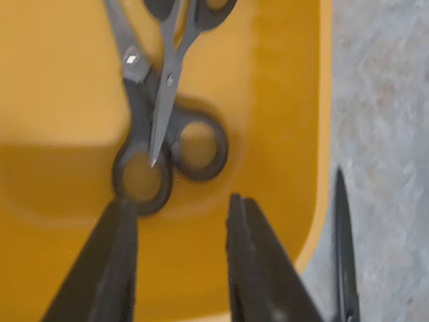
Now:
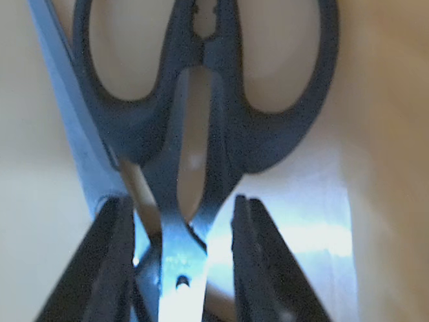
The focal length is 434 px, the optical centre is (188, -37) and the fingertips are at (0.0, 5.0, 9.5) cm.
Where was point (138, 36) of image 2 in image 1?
out of view
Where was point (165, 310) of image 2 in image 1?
[160, 93]
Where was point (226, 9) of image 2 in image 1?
out of view
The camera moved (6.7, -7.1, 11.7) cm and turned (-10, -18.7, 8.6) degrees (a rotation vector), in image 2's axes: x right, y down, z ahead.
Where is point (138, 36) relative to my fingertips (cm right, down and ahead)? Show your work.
In image 1: out of view, so can't triangulate
Depth: about 10.5 cm
Right of the camera: about -1.2 cm
Down from the camera: about 1.6 cm
Offset = (right, down, depth) - fingertips = (-1.2, 1.6, 10.5) - (0.0, 5.0, 9.5) = (-1.2, -3.4, 1.0) cm
Between the fingers? no
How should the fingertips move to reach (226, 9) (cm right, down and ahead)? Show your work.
In image 1: out of view, so can't triangulate
Depth: about 9.9 cm
Right of the camera = (x - centre x) * depth / focal length = (226 - 188) * 9.9 / 434 = 0.9 cm
Down from the camera = (y - centre y) * depth / focal length = (9 - (-37)) * 9.9 / 434 = 1.0 cm
Offset = (right, down, depth) - fingertips = (0.9, 1.0, 9.9) - (0.0, 5.0, 9.5) = (0.9, -4.0, 0.4) cm
Between the fingers? no
